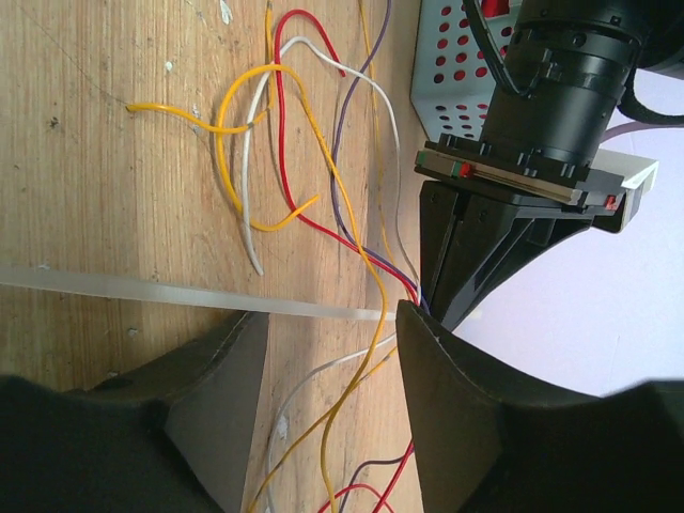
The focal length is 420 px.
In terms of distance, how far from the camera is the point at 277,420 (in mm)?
180

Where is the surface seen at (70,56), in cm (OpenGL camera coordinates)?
(-6.2, 4.6, -9.4)

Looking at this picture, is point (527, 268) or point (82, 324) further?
point (527, 268)

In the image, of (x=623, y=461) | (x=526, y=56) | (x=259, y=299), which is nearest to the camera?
(x=623, y=461)

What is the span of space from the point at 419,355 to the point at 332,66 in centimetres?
16.0

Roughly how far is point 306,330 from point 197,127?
0.11m

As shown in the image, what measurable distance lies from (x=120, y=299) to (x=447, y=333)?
3.37 inches

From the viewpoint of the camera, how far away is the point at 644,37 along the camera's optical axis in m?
0.19

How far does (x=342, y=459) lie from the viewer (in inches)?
9.70

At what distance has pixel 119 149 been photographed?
10.6 cm

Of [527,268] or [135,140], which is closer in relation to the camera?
[135,140]

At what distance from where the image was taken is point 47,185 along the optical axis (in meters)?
0.09

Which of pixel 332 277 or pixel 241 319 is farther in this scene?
pixel 332 277

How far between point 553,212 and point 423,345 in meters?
0.14

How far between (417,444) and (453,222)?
0.12 metres

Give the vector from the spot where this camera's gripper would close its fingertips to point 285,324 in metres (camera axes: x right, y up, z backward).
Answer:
(-0.020, -0.011, -0.034)

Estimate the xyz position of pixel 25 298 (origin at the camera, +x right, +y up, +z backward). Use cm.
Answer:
(-6.8, -0.8, -8.8)

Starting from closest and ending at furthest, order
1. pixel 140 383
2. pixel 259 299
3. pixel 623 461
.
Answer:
pixel 623 461 → pixel 140 383 → pixel 259 299

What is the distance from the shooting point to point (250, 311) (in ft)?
0.41

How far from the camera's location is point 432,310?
0.22 meters

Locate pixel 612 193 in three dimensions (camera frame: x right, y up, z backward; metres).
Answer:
(0.140, 0.034, -0.217)

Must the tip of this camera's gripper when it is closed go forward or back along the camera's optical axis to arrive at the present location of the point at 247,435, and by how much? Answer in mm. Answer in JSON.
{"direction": "back", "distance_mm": 35}

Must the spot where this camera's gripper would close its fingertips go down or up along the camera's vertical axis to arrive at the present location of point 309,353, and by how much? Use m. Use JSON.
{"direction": "down", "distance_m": 0.028}

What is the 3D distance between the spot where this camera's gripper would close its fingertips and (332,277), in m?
0.07

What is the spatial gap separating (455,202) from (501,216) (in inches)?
1.02

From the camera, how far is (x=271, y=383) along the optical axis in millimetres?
175

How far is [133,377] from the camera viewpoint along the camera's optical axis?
7.7cm
